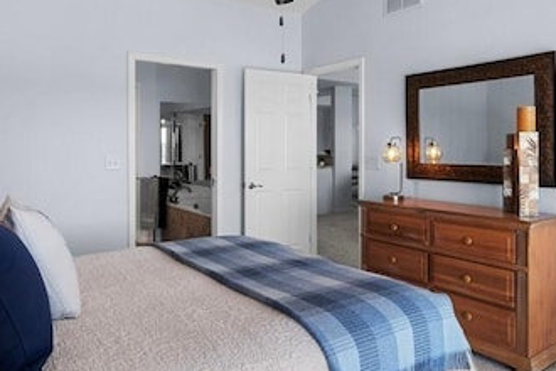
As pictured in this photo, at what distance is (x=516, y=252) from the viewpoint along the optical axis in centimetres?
270

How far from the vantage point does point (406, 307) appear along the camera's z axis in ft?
5.30

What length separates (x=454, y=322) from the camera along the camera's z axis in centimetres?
170

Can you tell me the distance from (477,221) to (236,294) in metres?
1.72

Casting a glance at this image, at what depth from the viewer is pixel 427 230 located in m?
3.15

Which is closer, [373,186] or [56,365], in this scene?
[56,365]

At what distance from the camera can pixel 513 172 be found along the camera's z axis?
292cm

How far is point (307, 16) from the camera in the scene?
483 centimetres

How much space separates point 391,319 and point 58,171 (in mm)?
3041

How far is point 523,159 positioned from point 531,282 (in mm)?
706

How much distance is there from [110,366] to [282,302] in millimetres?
578

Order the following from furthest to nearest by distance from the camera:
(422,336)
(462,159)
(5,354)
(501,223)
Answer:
(462,159), (501,223), (422,336), (5,354)

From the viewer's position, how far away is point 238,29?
14.9ft

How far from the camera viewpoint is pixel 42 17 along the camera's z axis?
3.51m

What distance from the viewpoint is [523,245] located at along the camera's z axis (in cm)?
267

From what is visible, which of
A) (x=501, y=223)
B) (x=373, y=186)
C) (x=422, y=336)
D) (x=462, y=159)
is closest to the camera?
(x=422, y=336)

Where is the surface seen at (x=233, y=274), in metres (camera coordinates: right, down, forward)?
(-0.19, 0.36, 2.01)

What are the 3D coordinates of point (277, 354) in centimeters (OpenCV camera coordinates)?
(0, 45, 132)

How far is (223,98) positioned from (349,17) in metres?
1.44

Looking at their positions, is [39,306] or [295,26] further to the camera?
[295,26]

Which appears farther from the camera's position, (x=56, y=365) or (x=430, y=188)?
(x=430, y=188)

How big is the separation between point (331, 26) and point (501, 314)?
3000mm

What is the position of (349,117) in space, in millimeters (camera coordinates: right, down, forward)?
(1357, -1322, 8702)
